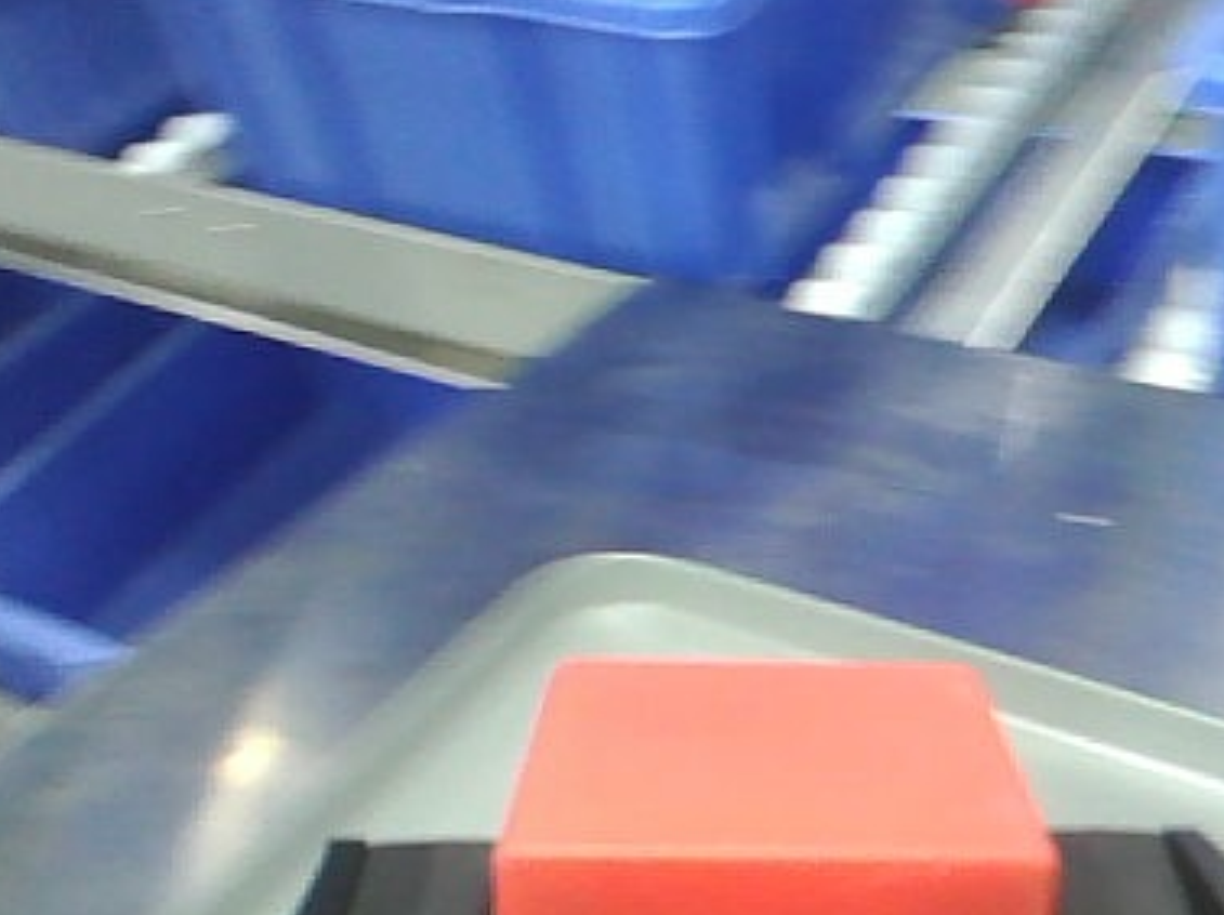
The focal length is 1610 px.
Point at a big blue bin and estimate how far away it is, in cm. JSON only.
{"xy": [686, 128], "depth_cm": 64.9}
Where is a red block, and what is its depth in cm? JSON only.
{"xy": [780, 871], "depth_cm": 9.6}
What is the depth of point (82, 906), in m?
0.441
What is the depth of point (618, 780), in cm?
10.6
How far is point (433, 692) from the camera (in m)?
0.505
